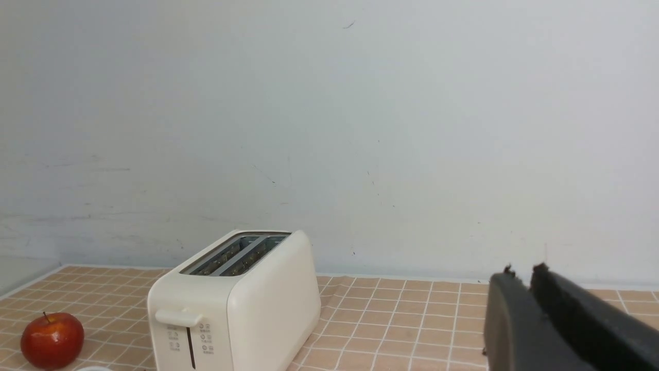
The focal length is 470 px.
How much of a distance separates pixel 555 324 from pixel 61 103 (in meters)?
1.109

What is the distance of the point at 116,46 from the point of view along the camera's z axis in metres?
0.900

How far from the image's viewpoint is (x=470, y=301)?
0.764 m

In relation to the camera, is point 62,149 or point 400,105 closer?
point 400,105

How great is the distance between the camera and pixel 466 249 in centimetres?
81.0

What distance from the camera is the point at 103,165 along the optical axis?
0.999m

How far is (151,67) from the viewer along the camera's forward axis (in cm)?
89.2

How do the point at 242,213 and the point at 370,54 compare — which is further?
the point at 242,213

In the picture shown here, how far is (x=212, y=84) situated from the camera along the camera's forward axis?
864mm

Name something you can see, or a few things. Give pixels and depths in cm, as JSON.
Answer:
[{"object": "bread machine", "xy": [257, 303], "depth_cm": 52.2}]

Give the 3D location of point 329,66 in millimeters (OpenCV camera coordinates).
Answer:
(-16, -215, 787)

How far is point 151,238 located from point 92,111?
289mm

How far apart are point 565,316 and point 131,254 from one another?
109.3 cm

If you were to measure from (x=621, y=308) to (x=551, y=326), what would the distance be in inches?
28.23

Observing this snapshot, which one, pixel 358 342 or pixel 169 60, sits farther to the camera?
pixel 169 60

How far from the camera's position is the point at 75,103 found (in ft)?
3.186

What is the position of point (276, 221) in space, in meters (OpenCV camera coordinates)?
(-0.123, 0.054, 0.912)

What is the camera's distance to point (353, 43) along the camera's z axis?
764mm
